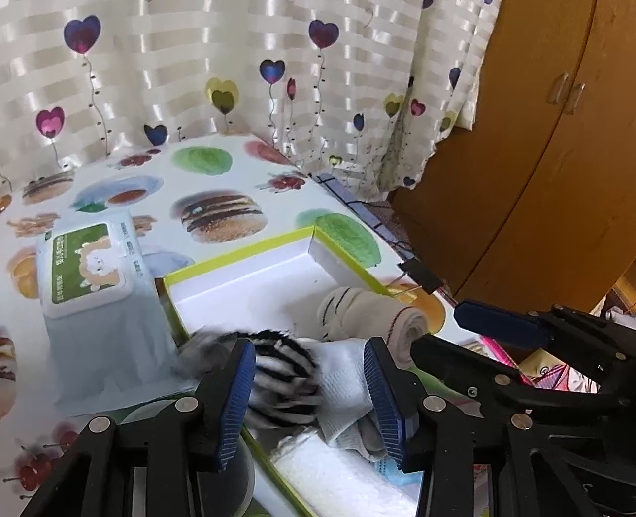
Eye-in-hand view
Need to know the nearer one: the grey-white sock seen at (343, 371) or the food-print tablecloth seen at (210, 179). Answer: the grey-white sock
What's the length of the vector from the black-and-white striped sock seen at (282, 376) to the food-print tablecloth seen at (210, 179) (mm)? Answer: roughly 308 mm
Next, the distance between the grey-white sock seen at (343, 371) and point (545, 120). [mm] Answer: roughly 858 mm
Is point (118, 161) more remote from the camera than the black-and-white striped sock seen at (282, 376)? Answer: yes
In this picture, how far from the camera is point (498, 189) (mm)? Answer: roughly 766 mm
